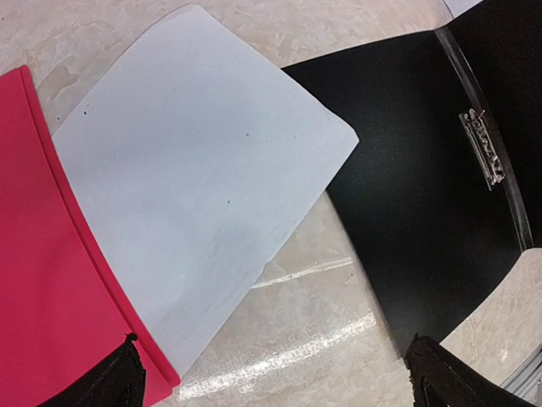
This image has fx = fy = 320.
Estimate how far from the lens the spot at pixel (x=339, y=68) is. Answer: Estimated at 27.7 cm.
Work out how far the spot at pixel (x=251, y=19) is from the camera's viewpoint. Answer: That's 26.3 cm.
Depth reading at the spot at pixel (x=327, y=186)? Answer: It's roughly 26.8 cm from the lens.
